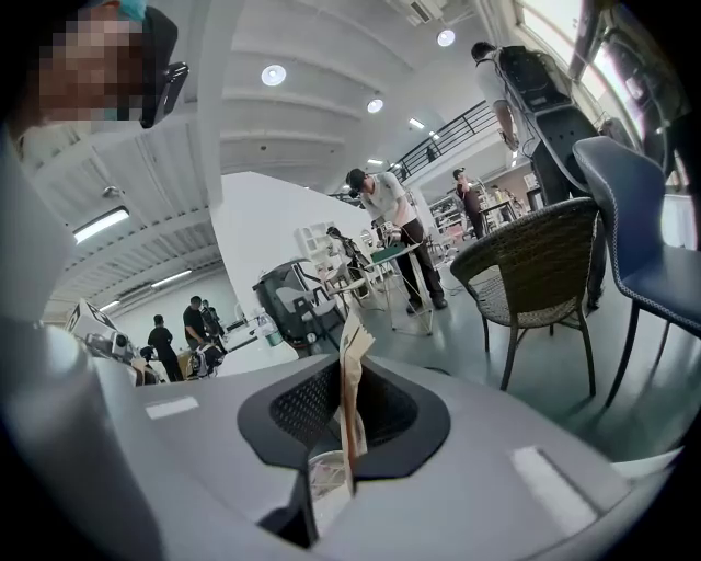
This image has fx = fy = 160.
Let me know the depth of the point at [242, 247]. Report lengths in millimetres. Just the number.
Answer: 2298
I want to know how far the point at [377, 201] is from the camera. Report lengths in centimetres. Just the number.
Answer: 147.1
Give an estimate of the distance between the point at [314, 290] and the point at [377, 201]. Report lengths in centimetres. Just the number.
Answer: 116.0
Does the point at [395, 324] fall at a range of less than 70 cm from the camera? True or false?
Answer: False.
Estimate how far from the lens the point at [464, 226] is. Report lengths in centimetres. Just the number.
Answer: 273.0
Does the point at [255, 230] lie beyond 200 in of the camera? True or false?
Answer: False.
